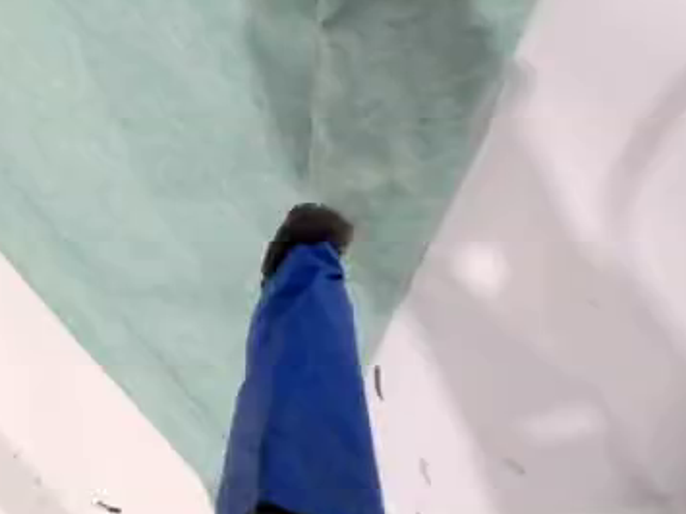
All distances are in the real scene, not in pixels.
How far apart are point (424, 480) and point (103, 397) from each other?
118 millimetres

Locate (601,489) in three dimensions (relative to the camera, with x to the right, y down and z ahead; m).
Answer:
(0.073, 0.067, 0.274)

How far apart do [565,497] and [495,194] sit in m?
0.093

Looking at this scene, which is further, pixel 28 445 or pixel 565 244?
pixel 28 445

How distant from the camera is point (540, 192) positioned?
0.251 meters

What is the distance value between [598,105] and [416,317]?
0.252 ft

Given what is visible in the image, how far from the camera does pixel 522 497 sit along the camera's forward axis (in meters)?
0.284

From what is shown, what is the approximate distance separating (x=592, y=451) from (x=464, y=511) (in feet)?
0.148

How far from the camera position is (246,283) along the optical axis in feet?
0.951

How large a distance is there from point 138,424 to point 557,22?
0.632ft

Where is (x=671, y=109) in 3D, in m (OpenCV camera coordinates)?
(0.077, -0.035, 0.235)

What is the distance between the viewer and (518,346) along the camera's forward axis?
268mm

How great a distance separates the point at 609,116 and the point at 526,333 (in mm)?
63

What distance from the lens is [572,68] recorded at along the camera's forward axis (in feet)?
0.784

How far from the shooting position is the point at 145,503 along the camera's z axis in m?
0.339

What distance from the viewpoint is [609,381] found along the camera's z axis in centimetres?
26.3

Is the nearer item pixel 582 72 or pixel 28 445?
pixel 582 72

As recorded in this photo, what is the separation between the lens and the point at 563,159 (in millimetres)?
247

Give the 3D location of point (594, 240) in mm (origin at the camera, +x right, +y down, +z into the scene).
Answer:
(64, -4, 251)

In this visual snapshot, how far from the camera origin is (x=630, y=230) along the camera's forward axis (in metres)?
0.248
